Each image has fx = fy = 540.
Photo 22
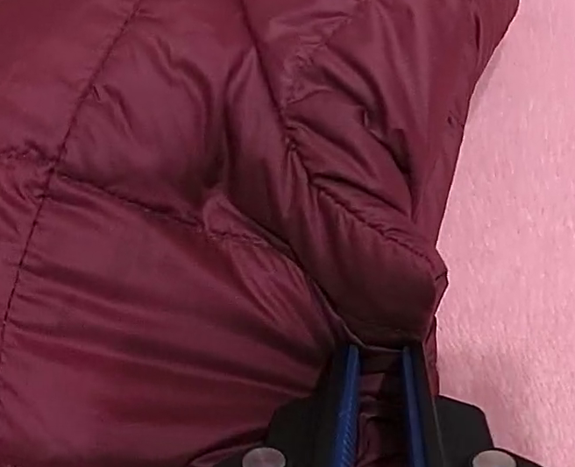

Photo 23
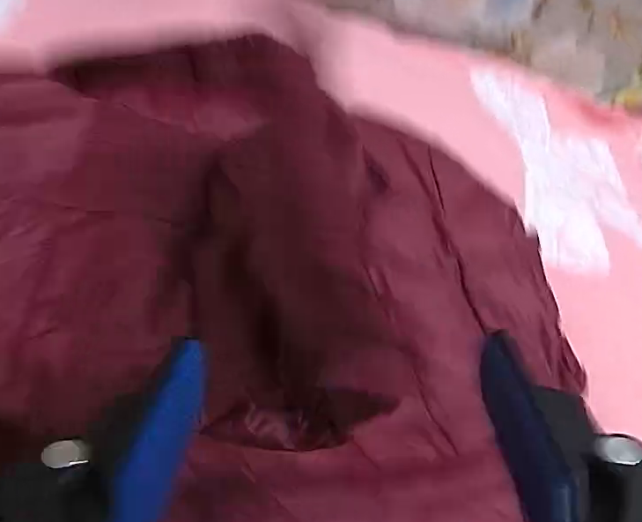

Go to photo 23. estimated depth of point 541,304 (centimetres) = 37.9
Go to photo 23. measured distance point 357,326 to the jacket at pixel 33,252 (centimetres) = 18.2
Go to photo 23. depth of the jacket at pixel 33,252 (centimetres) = 27.5
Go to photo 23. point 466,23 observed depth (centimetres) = 57.7
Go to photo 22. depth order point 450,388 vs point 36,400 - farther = point 450,388
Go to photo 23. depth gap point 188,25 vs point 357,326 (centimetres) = 16.8
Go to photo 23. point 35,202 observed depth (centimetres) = 29.4
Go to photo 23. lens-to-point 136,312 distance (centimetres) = 27.9
